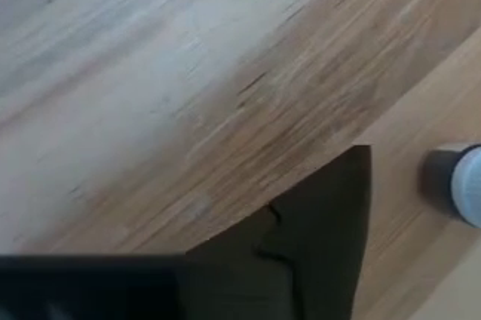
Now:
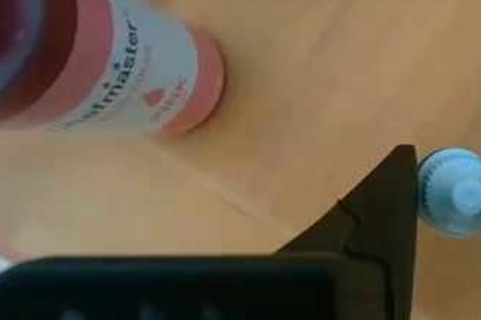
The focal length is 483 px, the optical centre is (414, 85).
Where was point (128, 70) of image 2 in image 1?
out of view
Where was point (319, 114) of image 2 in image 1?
out of view
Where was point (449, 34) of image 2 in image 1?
out of view
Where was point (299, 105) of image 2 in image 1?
out of view
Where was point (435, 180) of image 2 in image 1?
moved
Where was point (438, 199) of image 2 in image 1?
moved
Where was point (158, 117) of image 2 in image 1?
out of view
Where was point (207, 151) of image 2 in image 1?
out of view
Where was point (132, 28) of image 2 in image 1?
out of view
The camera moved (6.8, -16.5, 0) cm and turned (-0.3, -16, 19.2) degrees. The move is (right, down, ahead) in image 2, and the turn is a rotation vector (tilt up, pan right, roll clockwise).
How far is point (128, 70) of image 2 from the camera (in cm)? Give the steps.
Match in image 1: out of view, so can't triangulate
Estimated depth ≈ 9.3 cm
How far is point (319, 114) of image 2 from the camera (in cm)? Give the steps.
Match in image 1: out of view, so can't triangulate
Estimated depth ≈ 14.3 cm
